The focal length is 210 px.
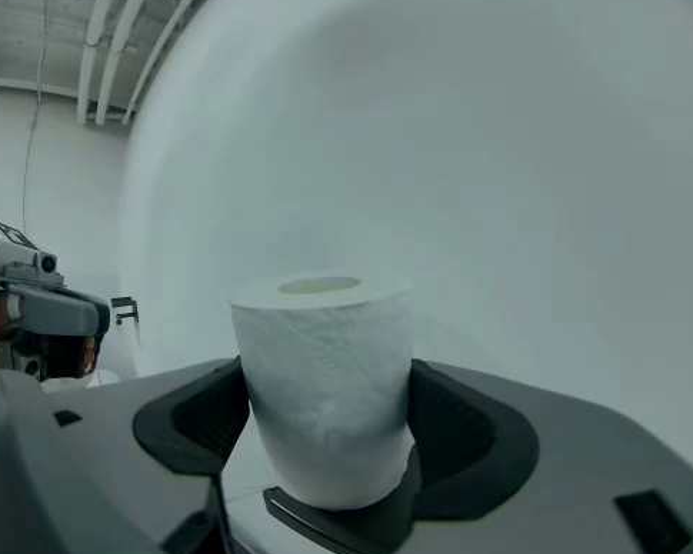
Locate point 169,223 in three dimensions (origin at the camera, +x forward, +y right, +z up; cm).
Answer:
(40.0, -41.8, 11.9)

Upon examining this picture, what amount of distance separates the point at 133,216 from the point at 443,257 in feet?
3.780

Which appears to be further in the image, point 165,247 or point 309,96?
point 165,247

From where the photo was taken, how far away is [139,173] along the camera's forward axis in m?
0.638

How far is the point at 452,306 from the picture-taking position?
14.9cm

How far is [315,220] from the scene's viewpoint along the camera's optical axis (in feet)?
0.648

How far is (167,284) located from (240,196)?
35.3cm

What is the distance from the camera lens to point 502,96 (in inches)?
4.33

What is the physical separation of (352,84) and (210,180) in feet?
0.878

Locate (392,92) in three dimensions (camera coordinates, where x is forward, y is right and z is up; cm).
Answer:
(14.8, 4.4, 16.0)

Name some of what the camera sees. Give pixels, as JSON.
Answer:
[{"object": "roll", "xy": [323, 389]}]

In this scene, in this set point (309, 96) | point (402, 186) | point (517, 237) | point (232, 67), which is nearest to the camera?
point (517, 237)

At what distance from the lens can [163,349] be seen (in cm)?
47.7

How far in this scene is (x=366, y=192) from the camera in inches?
6.73

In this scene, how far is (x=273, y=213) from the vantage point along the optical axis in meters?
0.224

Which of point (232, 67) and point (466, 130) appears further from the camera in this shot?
point (232, 67)

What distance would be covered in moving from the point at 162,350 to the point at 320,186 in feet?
2.169

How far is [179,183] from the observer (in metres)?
0.365
